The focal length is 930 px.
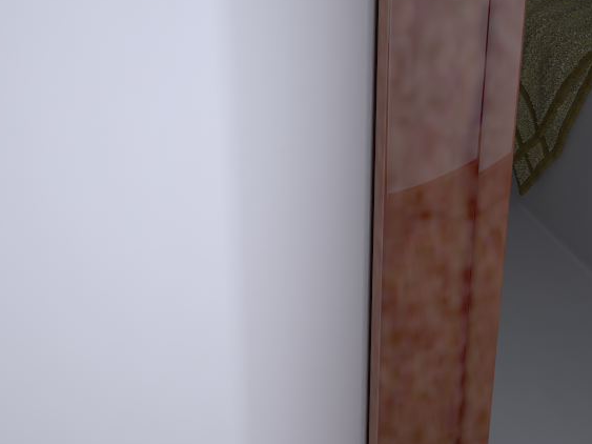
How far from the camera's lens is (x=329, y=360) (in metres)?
0.64

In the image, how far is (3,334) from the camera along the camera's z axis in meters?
0.57

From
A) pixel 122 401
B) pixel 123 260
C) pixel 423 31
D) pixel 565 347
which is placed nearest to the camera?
pixel 423 31

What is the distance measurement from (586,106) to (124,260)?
1568 mm

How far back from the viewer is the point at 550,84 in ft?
6.57

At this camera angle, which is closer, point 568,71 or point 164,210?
point 164,210

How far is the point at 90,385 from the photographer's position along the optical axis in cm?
60

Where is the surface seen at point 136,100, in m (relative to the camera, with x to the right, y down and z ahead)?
(-0.09, -0.07, 0.52)

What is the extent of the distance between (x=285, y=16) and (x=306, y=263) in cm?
16

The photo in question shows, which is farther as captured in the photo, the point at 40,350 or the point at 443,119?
the point at 40,350

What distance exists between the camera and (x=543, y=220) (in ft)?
7.22

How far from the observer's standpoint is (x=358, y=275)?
0.61 m

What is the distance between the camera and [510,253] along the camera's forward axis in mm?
2094

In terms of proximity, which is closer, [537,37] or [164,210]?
[164,210]

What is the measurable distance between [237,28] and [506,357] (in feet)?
4.41

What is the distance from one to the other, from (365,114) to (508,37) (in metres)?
0.10

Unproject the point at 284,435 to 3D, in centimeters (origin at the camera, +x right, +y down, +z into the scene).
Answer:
(-1, 15, 66)

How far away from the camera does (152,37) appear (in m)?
0.51

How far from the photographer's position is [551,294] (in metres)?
1.94

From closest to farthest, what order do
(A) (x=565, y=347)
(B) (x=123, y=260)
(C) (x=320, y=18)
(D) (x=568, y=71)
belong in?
(C) (x=320, y=18)
(B) (x=123, y=260)
(A) (x=565, y=347)
(D) (x=568, y=71)

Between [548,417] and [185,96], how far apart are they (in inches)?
48.5

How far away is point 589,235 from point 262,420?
4.94ft

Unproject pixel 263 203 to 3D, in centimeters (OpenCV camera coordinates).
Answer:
(-2, -1, 57)
